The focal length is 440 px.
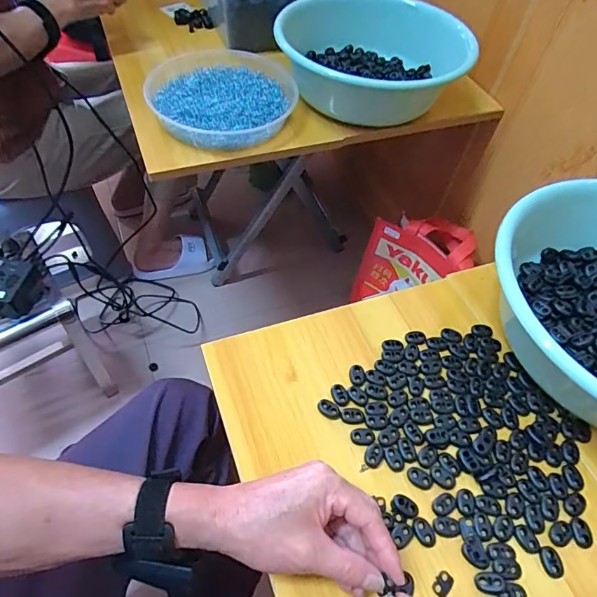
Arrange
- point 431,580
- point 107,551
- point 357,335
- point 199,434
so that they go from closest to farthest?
point 107,551 < point 431,580 < point 357,335 < point 199,434

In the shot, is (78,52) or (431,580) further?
(78,52)

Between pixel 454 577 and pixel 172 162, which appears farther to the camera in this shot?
pixel 172 162

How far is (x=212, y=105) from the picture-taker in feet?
2.083

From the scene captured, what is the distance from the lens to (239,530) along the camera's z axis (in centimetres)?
29.7

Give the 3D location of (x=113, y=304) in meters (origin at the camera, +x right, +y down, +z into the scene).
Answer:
(-0.392, 0.013, 0.917)

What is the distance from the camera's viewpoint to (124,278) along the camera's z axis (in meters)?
1.000

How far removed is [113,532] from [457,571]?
262 mm

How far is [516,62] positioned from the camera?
654 mm

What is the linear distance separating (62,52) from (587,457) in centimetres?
112.2

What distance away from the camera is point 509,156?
73.3 centimetres

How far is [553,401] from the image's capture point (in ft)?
1.408

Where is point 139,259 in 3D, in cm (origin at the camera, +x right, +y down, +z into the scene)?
(-36.1, -8.7, 98.3)

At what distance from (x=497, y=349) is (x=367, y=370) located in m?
0.138

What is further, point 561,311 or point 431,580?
point 561,311

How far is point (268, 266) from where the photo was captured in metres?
1.159

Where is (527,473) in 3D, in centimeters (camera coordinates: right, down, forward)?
(19.8, 15.2, 39.2)

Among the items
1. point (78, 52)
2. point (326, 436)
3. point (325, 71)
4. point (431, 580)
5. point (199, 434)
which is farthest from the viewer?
point (78, 52)

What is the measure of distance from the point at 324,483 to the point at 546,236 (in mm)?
378

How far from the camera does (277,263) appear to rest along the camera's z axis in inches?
45.42

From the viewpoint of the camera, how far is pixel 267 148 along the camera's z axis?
620mm

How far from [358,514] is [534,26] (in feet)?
2.129

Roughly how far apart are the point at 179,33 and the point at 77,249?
54.6cm
